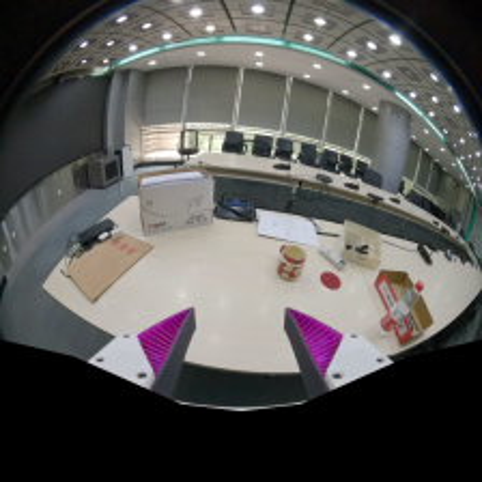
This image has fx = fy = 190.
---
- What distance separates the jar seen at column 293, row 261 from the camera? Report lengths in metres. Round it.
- The depth is 0.58m.
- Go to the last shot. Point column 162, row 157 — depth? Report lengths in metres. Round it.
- Its depth is about 4.60m.
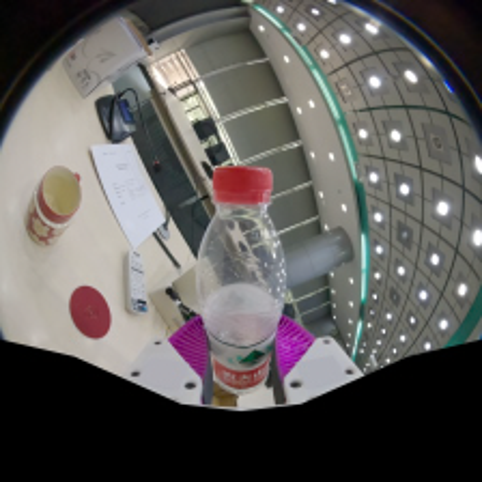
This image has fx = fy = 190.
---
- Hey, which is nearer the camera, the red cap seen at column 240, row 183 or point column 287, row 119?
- It's the red cap seen at column 240, row 183.
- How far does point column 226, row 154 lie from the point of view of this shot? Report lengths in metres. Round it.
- Its depth is about 4.22m.
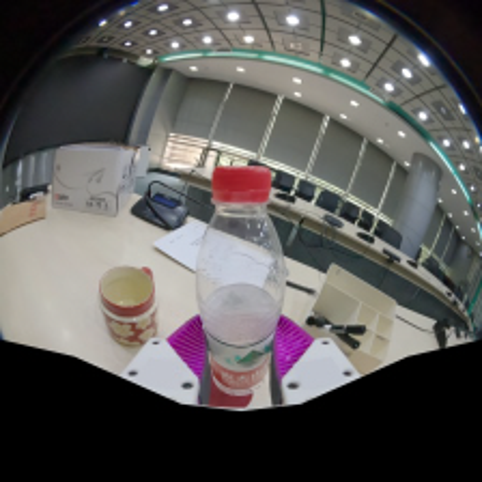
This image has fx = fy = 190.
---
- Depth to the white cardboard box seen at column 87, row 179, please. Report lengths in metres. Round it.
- Maybe 0.41m.
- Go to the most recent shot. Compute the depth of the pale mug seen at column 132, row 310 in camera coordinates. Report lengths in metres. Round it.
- The depth is 0.18m.
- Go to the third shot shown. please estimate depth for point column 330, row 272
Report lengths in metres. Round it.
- It's 0.41m away.
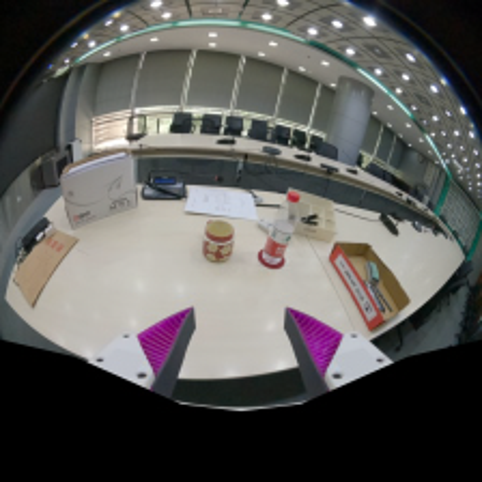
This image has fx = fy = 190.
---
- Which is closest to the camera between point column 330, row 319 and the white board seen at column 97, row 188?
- Point column 330, row 319, it seems.
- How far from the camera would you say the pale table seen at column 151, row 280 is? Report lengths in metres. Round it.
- That's 0.44m.
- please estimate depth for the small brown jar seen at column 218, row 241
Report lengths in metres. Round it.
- 0.49m from the camera.
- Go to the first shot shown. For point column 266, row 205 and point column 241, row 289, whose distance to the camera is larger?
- Point column 266, row 205 is the farther one.
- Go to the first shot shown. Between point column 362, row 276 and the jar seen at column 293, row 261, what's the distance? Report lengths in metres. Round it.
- Somewhere around 0.37m.
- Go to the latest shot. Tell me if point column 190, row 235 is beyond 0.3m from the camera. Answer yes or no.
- yes
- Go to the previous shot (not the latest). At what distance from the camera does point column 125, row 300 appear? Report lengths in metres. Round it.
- That's 0.25m.
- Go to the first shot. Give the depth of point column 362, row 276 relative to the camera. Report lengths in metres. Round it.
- Point column 362, row 276 sits about 0.67m away.
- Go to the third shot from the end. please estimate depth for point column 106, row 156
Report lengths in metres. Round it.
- That's 0.35m.
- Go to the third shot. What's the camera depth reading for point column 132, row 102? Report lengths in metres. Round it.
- About 2.88m.
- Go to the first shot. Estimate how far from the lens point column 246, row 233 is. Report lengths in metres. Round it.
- Maybe 0.83m.
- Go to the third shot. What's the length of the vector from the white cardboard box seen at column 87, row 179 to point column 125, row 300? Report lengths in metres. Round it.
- Straight line: 0.44m.
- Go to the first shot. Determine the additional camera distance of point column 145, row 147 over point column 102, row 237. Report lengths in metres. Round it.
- By about 3.73m.
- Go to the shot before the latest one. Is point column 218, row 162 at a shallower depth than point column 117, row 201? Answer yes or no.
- no
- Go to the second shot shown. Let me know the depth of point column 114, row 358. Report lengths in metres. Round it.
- 0.21m.
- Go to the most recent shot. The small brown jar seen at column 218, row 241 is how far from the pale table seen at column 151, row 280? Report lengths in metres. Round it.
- Looks like 0.21m.
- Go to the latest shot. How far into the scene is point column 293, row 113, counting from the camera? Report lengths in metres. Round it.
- Estimated at 4.69m.
